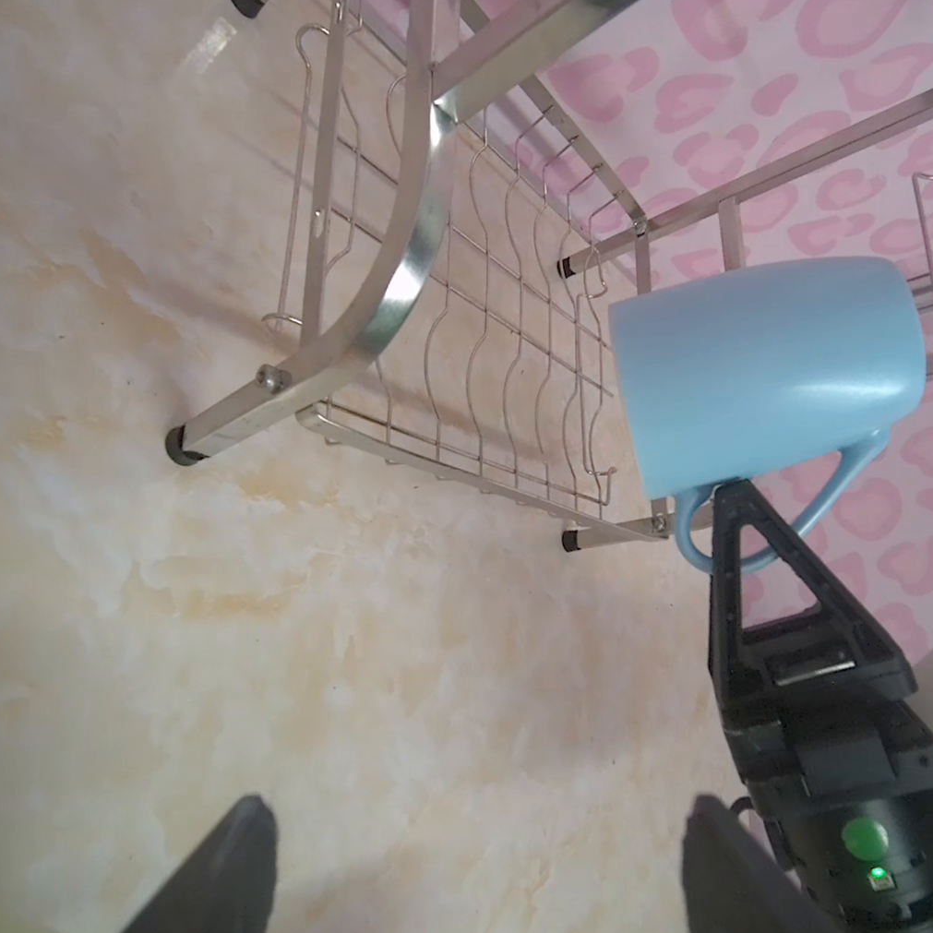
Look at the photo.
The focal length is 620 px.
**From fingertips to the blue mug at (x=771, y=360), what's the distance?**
0.196m

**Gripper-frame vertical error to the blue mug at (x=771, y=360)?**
up: 0.022m

